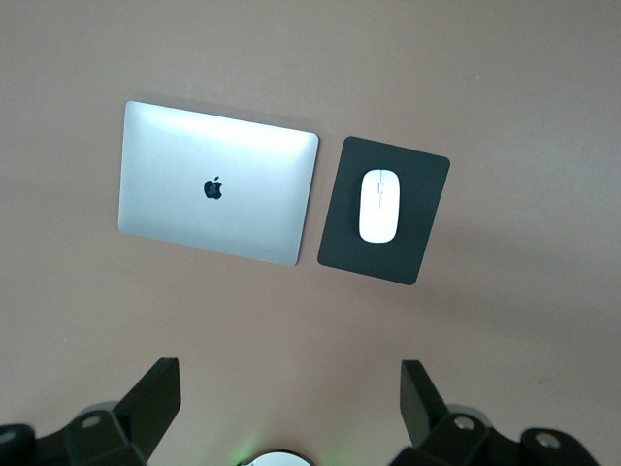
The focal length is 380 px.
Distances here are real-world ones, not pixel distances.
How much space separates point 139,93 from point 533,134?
23.64 inches

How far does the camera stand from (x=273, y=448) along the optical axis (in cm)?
69.8

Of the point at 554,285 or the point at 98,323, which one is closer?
the point at 554,285

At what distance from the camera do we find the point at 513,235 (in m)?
0.586

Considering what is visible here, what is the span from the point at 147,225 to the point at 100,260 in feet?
0.364

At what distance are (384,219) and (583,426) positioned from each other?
512 millimetres

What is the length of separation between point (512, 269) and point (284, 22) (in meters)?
0.515

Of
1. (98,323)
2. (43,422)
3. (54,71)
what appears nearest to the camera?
(54,71)

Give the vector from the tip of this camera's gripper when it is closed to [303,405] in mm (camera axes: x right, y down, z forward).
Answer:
(-8, 240, 510)

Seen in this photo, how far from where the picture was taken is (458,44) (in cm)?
53.4

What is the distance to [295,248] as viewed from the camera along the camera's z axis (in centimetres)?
60.7

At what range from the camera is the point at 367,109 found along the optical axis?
56.2cm

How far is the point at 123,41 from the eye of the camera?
0.564 m

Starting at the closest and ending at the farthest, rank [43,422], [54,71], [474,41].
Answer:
[474,41]
[54,71]
[43,422]

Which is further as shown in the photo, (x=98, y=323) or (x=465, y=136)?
(x=98, y=323)

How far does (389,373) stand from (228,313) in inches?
11.70

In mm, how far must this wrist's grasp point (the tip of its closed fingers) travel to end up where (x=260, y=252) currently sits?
457

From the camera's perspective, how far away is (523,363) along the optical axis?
63.0 cm

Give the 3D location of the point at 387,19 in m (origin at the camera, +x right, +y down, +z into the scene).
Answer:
(0.106, -0.311, 0.534)

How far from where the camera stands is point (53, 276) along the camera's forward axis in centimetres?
65.4

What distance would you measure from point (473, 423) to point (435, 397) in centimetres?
1.7

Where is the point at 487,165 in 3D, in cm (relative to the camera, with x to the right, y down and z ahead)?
(26.4, -10.9, 56.7)

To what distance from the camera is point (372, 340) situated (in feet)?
2.098

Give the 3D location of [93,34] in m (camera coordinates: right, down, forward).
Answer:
(-0.334, -0.307, 0.565)

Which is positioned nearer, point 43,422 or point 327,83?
point 327,83

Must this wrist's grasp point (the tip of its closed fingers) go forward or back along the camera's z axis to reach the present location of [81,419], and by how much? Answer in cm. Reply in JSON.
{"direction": "back", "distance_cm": 6.0}

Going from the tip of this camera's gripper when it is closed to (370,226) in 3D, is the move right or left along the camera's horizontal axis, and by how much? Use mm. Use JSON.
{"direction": "right", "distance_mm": 96}
